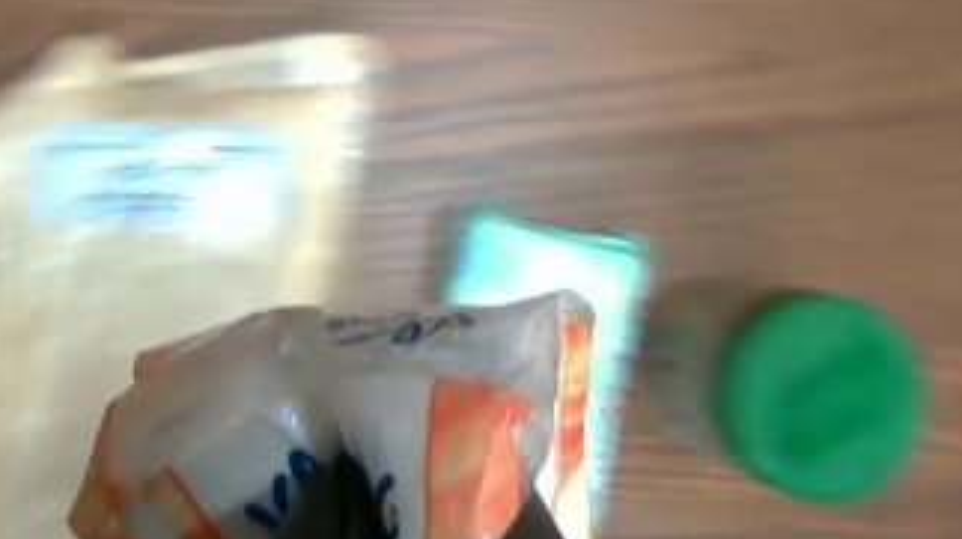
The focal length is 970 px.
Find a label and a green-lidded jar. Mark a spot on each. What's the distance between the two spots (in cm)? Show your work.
Label: at (150, 177), depth ≈ 31.8 cm
Green-lidded jar: at (784, 379), depth ≈ 30.0 cm
Difference across the image ≈ 21.2 cm
Depth difference = 31.8 - 30.0 = 1.8 cm
Straight-line distance = √(difference across the image² + depth difference²) = √(21.2² + 1.8²) = 21.3 cm
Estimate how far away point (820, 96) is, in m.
0.397
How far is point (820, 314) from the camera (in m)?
0.304
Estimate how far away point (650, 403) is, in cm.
38.1
